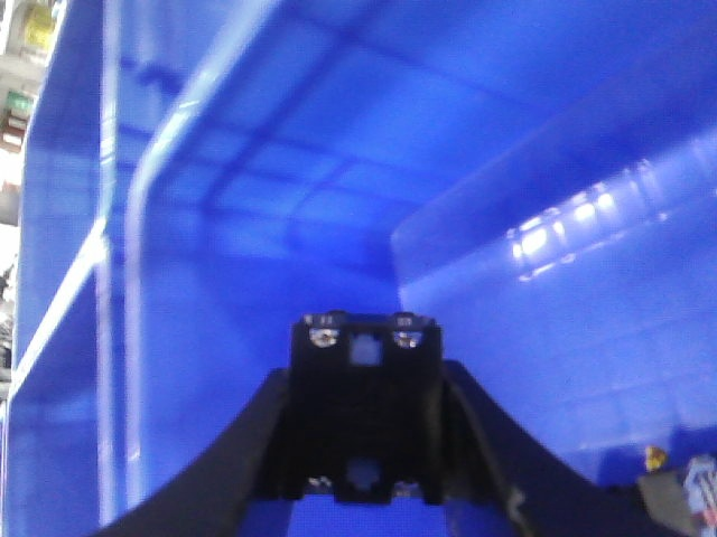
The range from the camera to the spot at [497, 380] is 28.3 centimetres.
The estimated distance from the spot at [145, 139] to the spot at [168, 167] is 11.6 centimetres.
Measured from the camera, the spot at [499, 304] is 28.6 centimetres away.
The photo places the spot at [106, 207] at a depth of 32.6 centimetres.
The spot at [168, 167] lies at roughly 25.2 centimetres from the camera.
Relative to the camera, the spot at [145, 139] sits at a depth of 35.1 centimetres.
